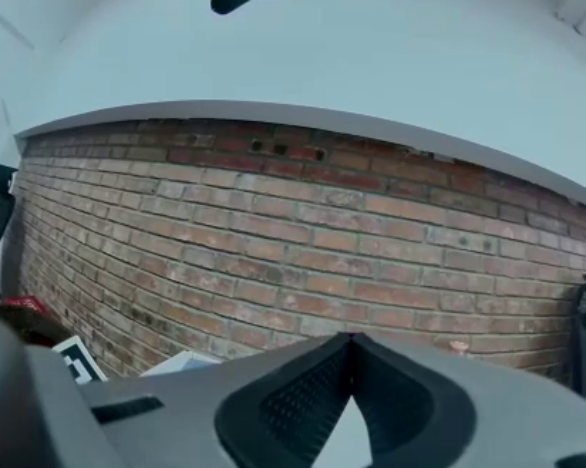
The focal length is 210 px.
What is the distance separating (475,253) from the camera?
453 millimetres

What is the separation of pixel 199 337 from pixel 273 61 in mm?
788

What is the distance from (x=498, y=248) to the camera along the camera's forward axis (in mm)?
436

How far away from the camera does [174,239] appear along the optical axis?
2.134 feet

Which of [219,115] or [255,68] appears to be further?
[219,115]

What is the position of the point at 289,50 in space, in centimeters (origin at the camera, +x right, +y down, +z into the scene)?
(-3.8, -51.2, 50.5)

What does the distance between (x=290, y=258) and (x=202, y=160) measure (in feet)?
1.377

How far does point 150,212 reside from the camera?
68.5 cm

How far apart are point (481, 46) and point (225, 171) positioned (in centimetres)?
93.4

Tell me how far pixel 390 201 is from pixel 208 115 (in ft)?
1.958

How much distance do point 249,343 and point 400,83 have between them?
0.784 m

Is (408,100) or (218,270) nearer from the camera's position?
(408,100)

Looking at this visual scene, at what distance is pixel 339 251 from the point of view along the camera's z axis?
540mm

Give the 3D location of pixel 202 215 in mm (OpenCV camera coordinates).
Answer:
(-266, -53, 638)

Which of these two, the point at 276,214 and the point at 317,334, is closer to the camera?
the point at 317,334

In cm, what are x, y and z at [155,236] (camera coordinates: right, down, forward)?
(-43.9, 1.0, 66.6)

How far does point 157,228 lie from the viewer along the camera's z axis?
26.35 inches

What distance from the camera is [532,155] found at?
1.049 ft

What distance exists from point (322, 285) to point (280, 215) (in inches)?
8.43

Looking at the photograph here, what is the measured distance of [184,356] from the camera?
54.1 centimetres

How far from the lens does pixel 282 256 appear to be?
1.871 ft
